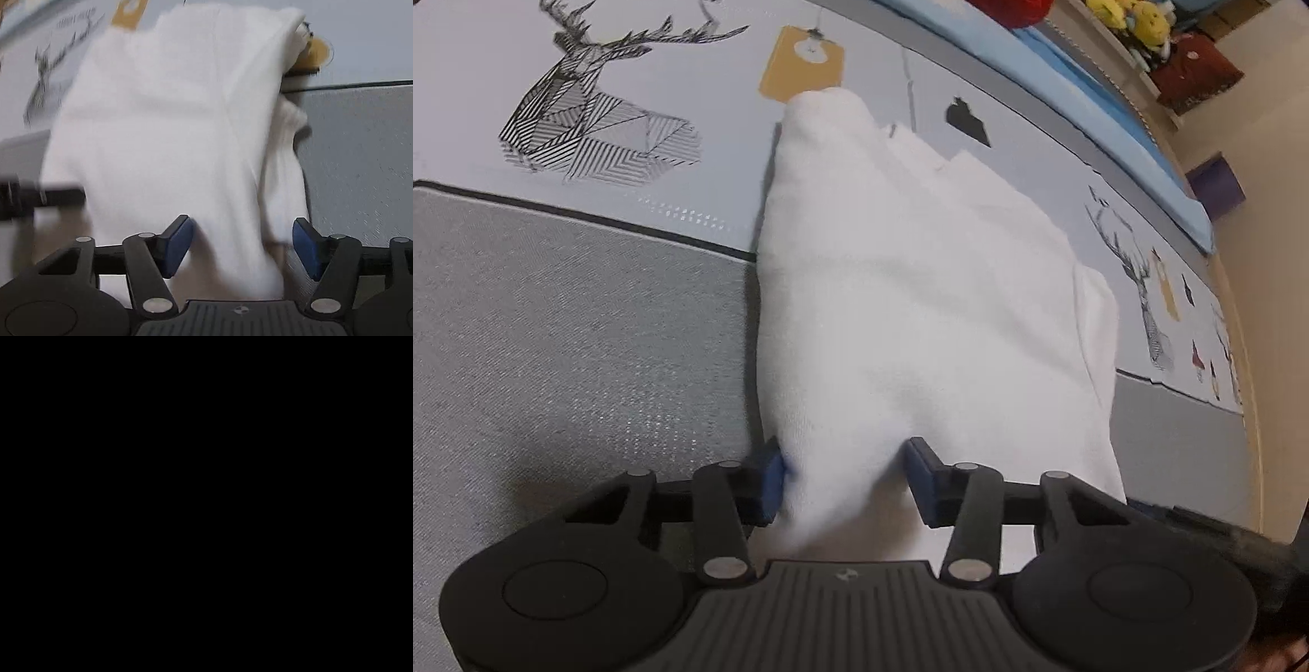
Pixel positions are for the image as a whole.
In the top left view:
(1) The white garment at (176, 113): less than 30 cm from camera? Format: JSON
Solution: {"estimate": true}
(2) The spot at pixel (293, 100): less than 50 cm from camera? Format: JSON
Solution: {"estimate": true}
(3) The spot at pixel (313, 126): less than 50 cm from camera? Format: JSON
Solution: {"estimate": true}
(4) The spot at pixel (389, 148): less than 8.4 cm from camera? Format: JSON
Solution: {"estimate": false}
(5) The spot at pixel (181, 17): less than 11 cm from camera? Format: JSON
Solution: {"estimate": false}
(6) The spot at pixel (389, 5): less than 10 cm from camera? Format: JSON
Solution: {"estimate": false}
